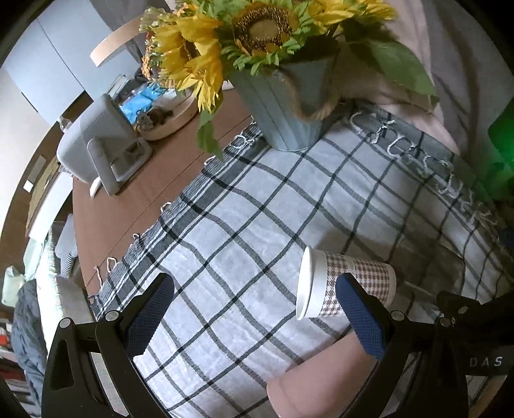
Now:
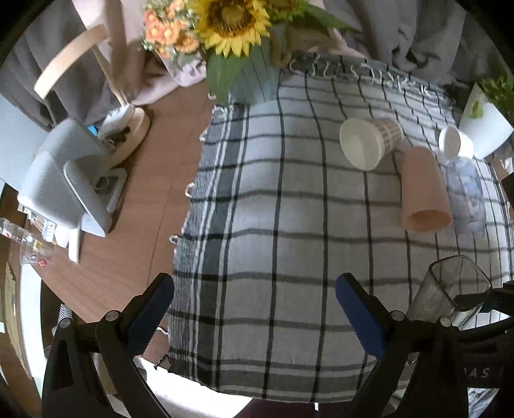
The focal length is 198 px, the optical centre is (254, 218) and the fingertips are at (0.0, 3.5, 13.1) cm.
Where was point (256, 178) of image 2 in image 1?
[203, 236]
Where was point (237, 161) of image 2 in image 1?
[206, 208]
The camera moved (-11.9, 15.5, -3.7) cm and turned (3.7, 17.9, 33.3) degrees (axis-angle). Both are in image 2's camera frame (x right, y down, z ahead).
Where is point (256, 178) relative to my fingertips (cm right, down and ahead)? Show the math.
Match in image 1: (203, 236)
Lens distortion: small
With the camera's turn undone = (203, 236) rotated by (-3.7, -17.9, -33.3) degrees = (158, 300)
Shift in y = 300 − 178 = 122 px
Pixels from centre = 300 − 218 = 82 px
Depth = (focal length × move down − pixels from centre × move ahead) / shift = (198 × 15.5 − 82 × (-3.7)) / 122 = (3069 − (-303.4)) / 122 = 3372.4 / 122 = 27.6 cm
Right of the camera = (x − centre x) × depth / focal length = (256 − 254) × 27.6 / 198 = 0.3 cm
Down from the camera = (y − centre y) × depth / focal length = (178 − 218) × 27.6 / 198 = -5.6 cm
Offset = (right, down, depth) − fingertips = (0.3, -5.6, 27.6) − (0.0, 3.5, 13.1) = (0.3, -9.1, 14.5) cm
Between the fingers? no
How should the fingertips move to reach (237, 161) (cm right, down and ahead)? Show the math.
Match in image 1: (206, 208)
Lens distortion: small
With the camera's turn undone = (206, 208) rotated by (-3.7, -17.9, -33.3) degrees = (143, 271)
Shift in y = 271 − 161 = 110 px
Pixels from centre = 271 − 218 = 53 px
Depth = (focal length × move down − pixels from centre × move ahead) / shift = (198 × 15.5 − 53 × (-3.7)) / 110 = (3069 − (-196.1)) / 110 = 3265.1 / 110 = 29.7 cm
Right of the camera ≈ -2.6 cm
Down from the camera ≈ -8.7 cm
Offset = (right, down, depth) − fingertips = (-2.6, -8.7, 29.7) − (0.0, 3.5, 13.1) = (-2.6, -12.2, 16.6) cm
Between the fingers? no
